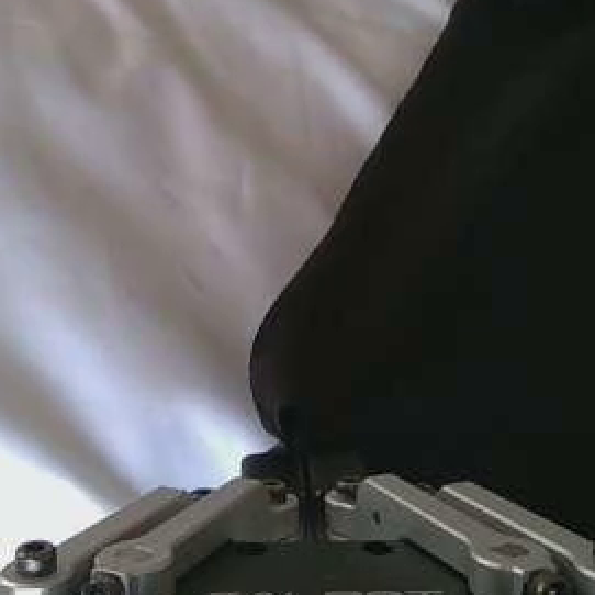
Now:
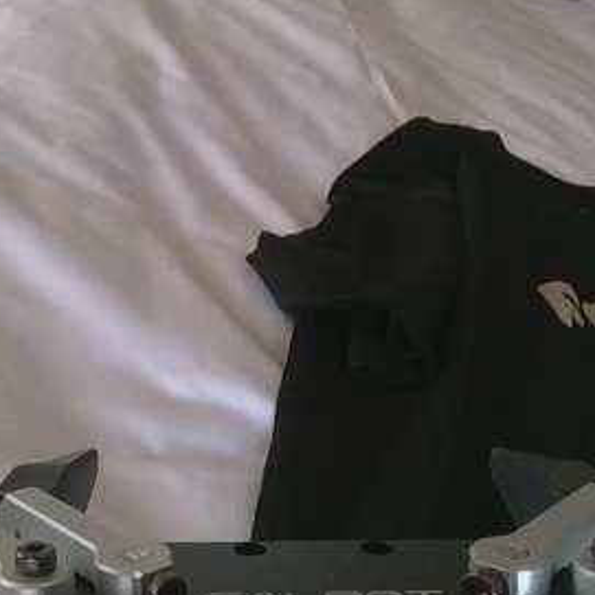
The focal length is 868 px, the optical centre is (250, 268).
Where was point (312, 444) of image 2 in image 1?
[476, 36]
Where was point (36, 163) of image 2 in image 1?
out of view
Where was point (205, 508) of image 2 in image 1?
[385, 54]
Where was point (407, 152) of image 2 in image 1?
out of view
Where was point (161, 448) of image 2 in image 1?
[355, 15]
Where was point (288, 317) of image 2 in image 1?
out of view
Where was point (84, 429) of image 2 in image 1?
out of view
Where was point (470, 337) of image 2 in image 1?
out of view
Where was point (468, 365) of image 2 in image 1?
out of view
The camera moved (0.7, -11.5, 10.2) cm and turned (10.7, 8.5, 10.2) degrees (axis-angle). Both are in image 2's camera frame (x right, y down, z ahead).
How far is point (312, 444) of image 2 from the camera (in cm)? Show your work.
Same point in image 1: (476, 36)
Lens distortion: small
With the camera's turn undone = (476, 36) rotated by (-10.7, -8.5, -10.2) degrees = (310, 183)
Parallax in y = 183 - 444 = -261 px
Pixels from centre = 183 - 268 = -85 px
Depth = (focal length · move down - pixels from centre · move ahead) / parallax = (868 · (-11.5) - (-85) · 10.2) / (-261) = (-9982 - (-867)) / (-261) = -9115 / (-261) = 34.9 cm
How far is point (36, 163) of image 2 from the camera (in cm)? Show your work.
Same point in image 1: out of view, so can't triangulate
Depth by eye ≈ 52.5 cm
